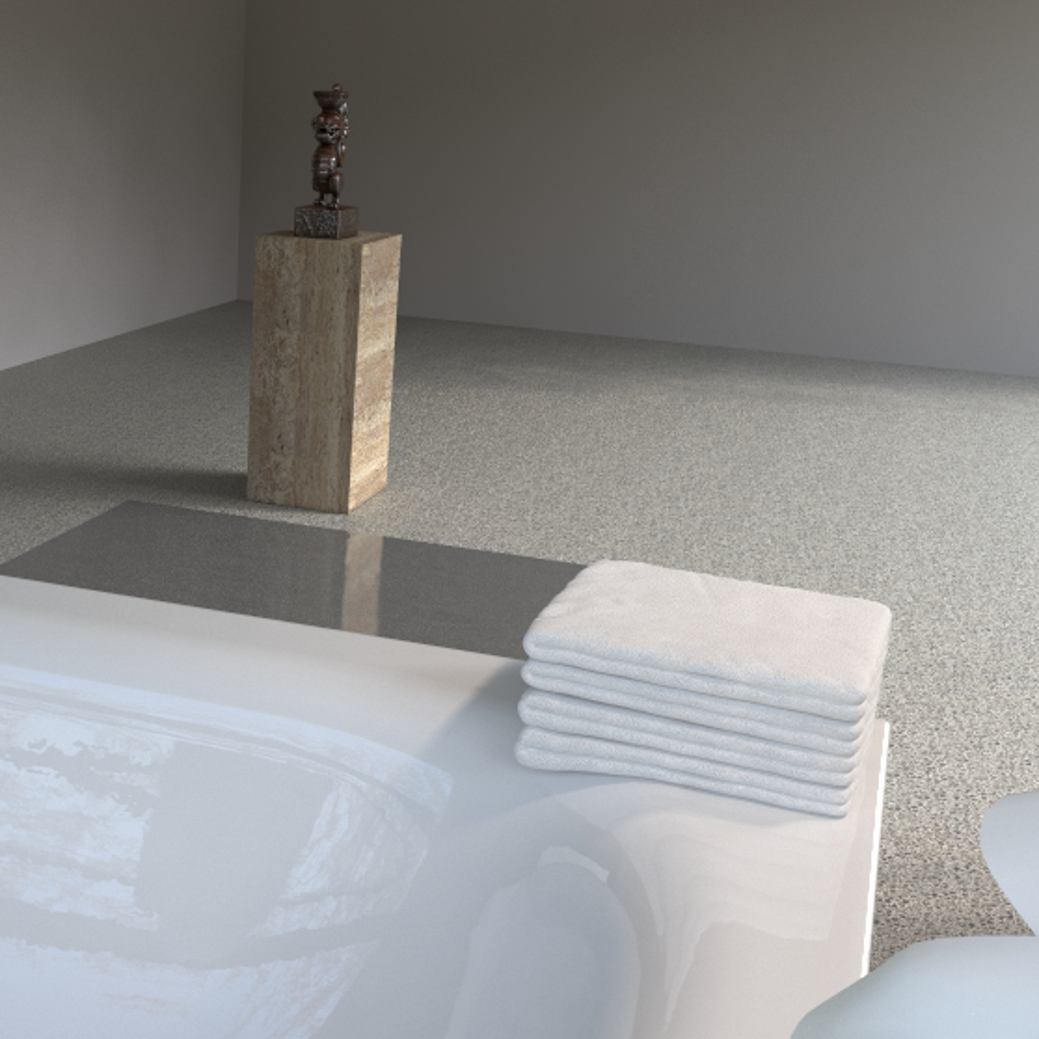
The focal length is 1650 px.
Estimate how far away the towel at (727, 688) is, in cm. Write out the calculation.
Opposite edges: (522, 648), (877, 707)
True span ~ 36.0 cm
Apparent span = sqrt((877 - 522)**2 + (707 - 648)**2) = 360 px
Depth = focal length * true span / apparent span = 1650 * 36.0 / 360 = 165.0 cm
